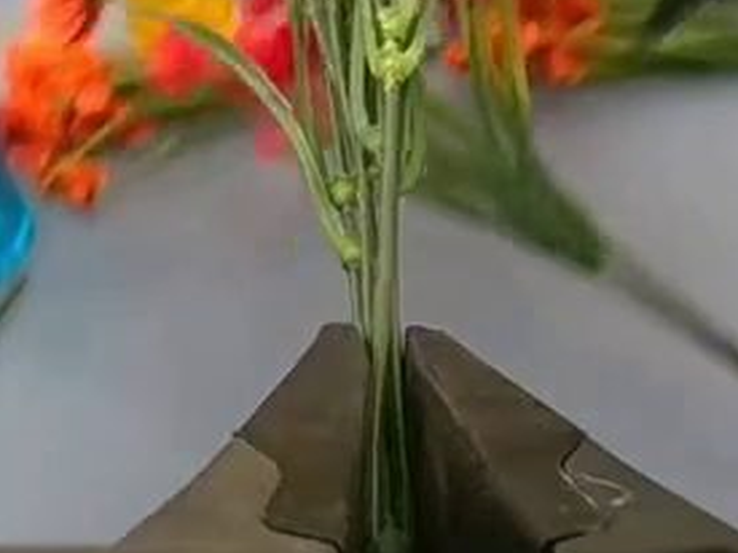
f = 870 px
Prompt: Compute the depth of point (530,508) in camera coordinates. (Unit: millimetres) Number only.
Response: 65

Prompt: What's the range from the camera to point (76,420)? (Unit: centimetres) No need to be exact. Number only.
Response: 36

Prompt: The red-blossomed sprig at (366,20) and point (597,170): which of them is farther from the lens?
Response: point (597,170)

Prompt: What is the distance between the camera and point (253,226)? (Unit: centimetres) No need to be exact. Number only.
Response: 41

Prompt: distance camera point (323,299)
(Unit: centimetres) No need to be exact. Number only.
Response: 39

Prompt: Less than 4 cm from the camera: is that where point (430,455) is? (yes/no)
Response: No.

